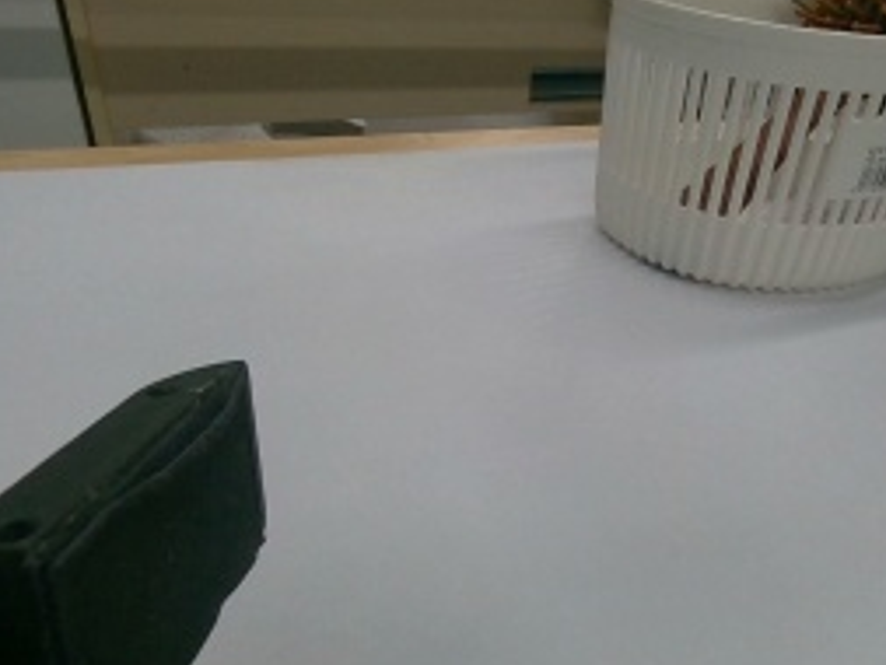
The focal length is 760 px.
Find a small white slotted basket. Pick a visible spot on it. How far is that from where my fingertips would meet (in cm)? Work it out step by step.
Where the fingertips would meet: at (598, 393), depth ≈ 11.4 cm
Small white slotted basket: at (782, 134), depth ≈ 26.7 cm
Ahead = object depth − fingertip depth = 26.7 − 11.4 = 15.3 cm
Right of the fingertips ≈ 7.8 cm
Down from the fingertips ≈ -8.1 cm
Total distance = √(ahead² + right² + down²) = √(15.3² + 7.8² + (-8.1)²) = 19.0 cm
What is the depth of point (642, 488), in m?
0.20
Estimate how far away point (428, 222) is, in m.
0.34
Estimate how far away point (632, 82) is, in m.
0.29
